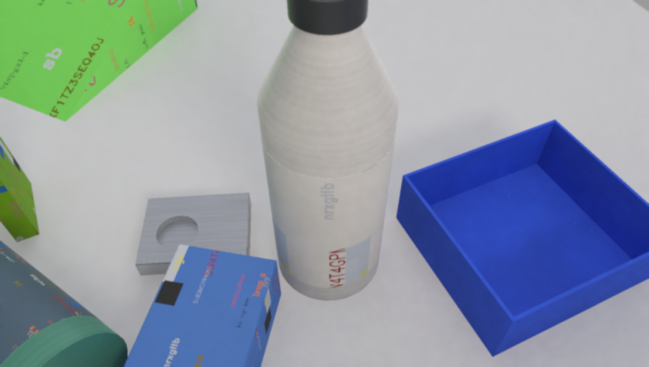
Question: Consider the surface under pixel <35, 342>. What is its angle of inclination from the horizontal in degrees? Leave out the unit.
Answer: 13

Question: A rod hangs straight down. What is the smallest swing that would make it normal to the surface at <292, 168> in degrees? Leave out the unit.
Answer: 89

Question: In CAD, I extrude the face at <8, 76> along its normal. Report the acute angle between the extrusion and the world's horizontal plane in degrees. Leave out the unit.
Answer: 68

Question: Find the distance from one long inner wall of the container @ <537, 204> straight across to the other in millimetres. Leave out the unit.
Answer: 98

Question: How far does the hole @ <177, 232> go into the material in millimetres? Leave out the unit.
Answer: 5

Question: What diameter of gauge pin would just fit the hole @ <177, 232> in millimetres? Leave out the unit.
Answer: 25

